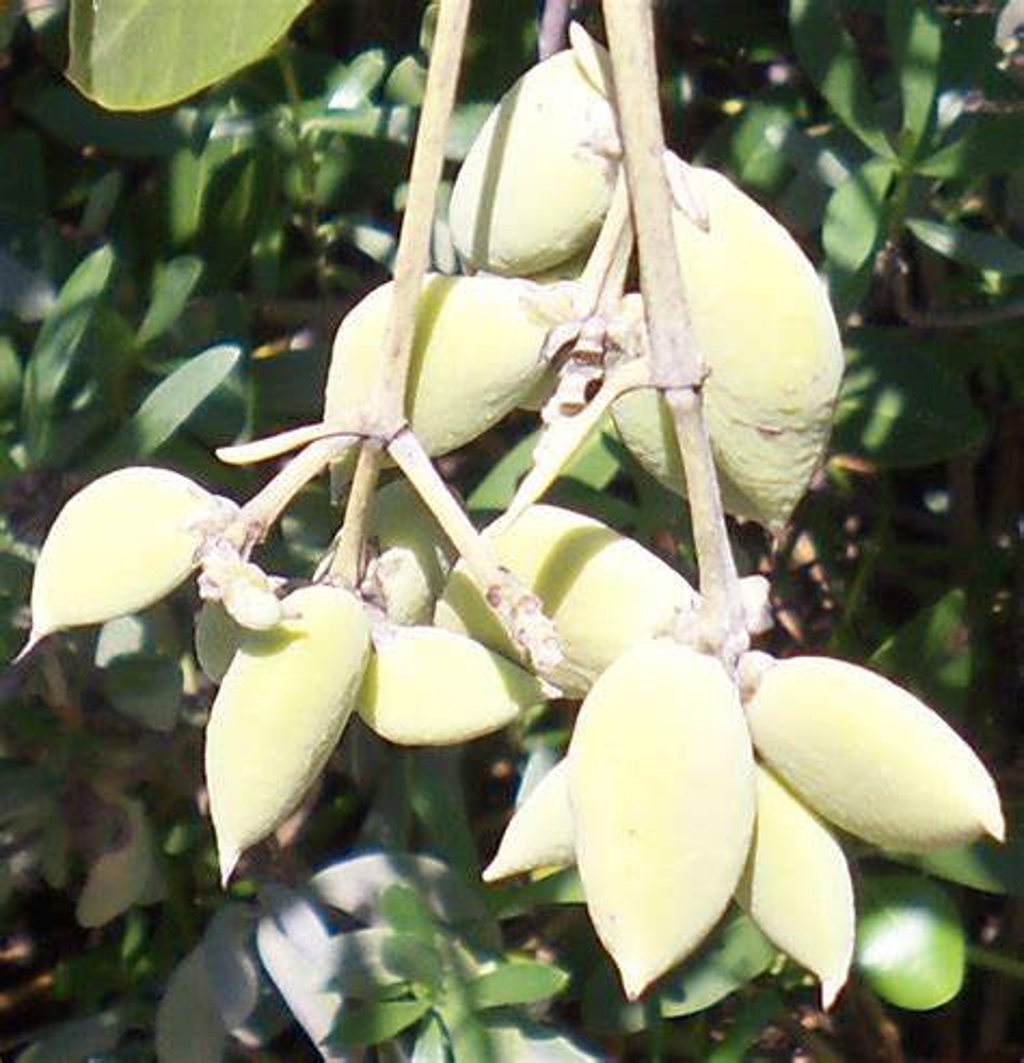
Operator: Could you tell me the width of the oval shaped fruit located at <748, 357>? In cm, please. Answer in a sentence.
Robot: The real-world width of the oval shaped fruit located at <748, 357> is close to 2.4cm.
Operator: Before I go further, how long is the oval shaped fruit located at <748, 357>? In cm, please. Answer in a sentence.
Robot: The estimated length of the oval shaped fruit located at <748, 357> is 3.7cm.
Operator: Which of the green leaf located at <61, 344> and the oval shaped fruit located at <748, 357> is the camera farther from? Answer in a sentence.
Robot: Ranking the green leaf located at <61, 344> and the oval shaped fruit located at <748, 357> by depth, the farther comes out as the green leaf.
Operator: How long does the fruit stem located at <480, 558> measure from end to end? In cm, please. Answer in a sentence.
Robot: The overall length of the fruit stem located at <480, 558> works out to 2.9cm.
Operator: How far is the fruit stem located at <480, 558> from where the picture was taken? In cm, please. Answer in a sentence.
Robot: As far as I can tell, the fruit stem located at <480, 558> is 36.9cm from the camera.
